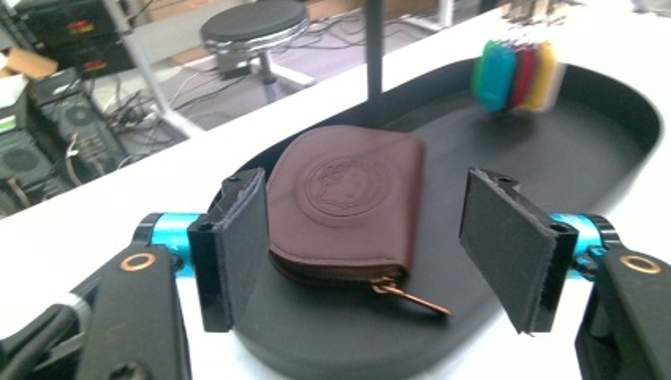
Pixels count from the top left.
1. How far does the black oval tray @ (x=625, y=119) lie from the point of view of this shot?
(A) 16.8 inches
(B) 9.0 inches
(B) 9.0 inches
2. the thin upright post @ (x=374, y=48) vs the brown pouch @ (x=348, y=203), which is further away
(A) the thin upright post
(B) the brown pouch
(A) the thin upright post
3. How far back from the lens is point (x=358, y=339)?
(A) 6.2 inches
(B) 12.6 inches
(A) 6.2 inches
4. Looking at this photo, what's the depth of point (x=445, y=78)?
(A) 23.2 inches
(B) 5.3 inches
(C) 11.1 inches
(C) 11.1 inches
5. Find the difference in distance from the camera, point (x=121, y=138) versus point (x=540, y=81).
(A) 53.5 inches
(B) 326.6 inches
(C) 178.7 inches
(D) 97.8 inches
(A) 53.5 inches
